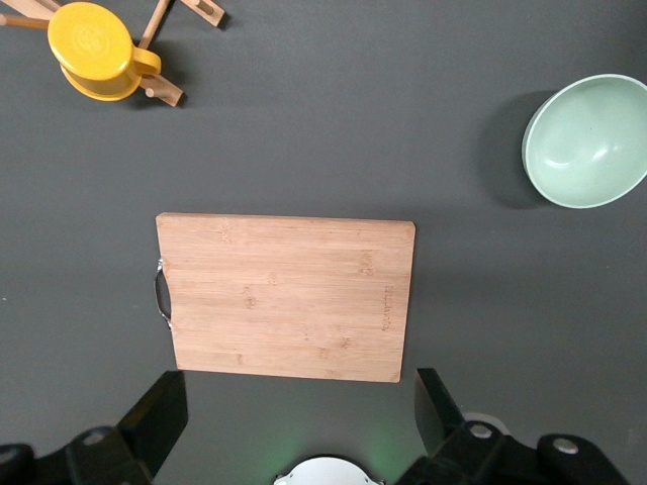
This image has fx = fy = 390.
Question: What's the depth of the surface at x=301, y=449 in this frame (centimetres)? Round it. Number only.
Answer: 63

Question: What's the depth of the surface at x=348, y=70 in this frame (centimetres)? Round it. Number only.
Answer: 44

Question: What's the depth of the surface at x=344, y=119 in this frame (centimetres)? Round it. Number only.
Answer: 46

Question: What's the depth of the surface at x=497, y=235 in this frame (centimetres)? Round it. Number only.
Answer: 49

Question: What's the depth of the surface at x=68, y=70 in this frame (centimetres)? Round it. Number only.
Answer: 36

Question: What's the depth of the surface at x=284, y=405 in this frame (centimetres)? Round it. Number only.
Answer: 60

